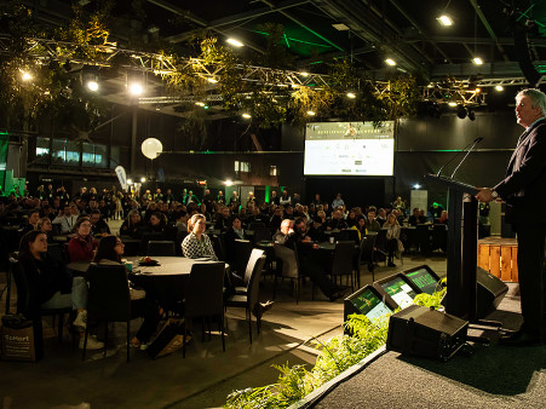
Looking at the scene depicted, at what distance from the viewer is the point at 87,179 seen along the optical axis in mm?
22663

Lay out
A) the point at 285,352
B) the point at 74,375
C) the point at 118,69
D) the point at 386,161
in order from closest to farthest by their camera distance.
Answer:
the point at 74,375
the point at 285,352
the point at 118,69
the point at 386,161

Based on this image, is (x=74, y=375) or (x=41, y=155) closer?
(x=74, y=375)

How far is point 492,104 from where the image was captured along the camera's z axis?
18139mm

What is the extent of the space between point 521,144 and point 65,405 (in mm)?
3466

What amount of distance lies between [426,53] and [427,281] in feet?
31.1

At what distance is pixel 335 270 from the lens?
23.2 feet

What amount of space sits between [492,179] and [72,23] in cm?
1626

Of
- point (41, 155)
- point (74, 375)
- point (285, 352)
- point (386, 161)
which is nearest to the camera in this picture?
point (74, 375)

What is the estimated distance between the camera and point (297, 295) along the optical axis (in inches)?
278

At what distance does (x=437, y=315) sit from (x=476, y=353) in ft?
0.87

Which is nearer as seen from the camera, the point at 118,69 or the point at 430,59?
the point at 118,69

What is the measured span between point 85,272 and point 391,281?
3.02 meters

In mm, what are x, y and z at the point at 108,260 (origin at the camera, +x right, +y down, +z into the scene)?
(-1649, 564, 4688)

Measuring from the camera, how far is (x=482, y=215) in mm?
13794

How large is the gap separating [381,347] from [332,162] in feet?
45.6

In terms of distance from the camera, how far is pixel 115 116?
78.0ft

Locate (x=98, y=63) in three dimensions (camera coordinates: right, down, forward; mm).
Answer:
(-2470, -2000, 6633)

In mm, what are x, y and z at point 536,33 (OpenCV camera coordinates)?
(4529, -2938, 7954)

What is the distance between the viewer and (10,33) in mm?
5922

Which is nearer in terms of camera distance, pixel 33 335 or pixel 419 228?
pixel 33 335

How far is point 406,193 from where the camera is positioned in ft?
62.8

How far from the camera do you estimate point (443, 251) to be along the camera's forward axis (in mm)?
13073
